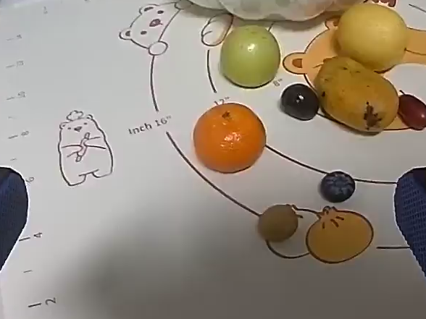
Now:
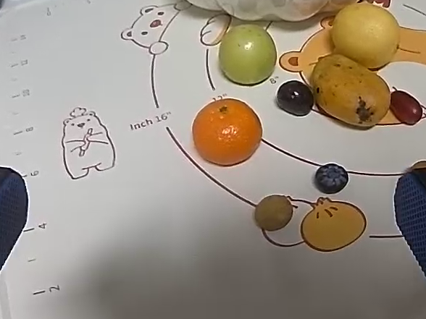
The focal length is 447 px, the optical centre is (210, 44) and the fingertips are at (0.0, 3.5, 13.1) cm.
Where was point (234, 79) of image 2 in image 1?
[236, 81]
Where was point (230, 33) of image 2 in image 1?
[232, 34]
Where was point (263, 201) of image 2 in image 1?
[267, 210]
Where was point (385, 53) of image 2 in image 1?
[392, 56]
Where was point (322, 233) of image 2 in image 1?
[329, 244]
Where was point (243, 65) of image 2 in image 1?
[245, 67]
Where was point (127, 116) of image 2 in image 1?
[126, 120]
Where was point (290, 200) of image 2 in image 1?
[295, 209]
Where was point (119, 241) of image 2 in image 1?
[118, 250]
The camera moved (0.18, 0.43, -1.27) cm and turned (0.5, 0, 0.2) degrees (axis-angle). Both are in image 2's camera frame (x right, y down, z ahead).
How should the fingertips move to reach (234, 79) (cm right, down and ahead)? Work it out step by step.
Match in image 1: (236, 81)
Lens distortion: small
Without the rotation = (236, 81) rotated by (-0.5, 0, -0.2) degrees = (236, 85)
Parallax in y = 85 - 79 = 6 px, too small to triangulate
Estimated depth ≈ 36.5 cm
Right of the camera = (x - centre x) · depth / focal length = (234 - 210) · 36.5 / 447 = 2.0 cm
Down from the camera = (y - centre y) · depth / focal length = (79 - 44) · 36.5 / 447 = 2.9 cm
From the fingertips = (right, down, depth) - fingertips = (2.0, 2.9, 36.5) - (0.0, 3.5, 13.1) = (2.0, -0.6, 23.4) cm
Between the fingers? no
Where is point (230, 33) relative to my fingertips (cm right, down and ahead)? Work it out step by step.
Match in image 1: (232, 34)
Lens distortion: small
Without the rotation = (232, 34) rotated by (-0.5, 0, -0.2) degrees = (232, 38)
Parallax in y = 38 - 33 = 5 px, too small to triangulate
Estimated depth ≈ 36.4 cm
Right of the camera = (x - centre x) · depth / focal length = (230 - 210) · 36.4 / 447 = 1.6 cm
Down from the camera = (y - centre y) · depth / focal length = (33 - 44) · 36.4 / 447 = -0.9 cm
From the fingertips = (right, down, depth) - fingertips = (1.6, -0.9, 36.4) - (0.0, 3.5, 13.1) = (1.6, -4.4, 23.3) cm
Between the fingers? no
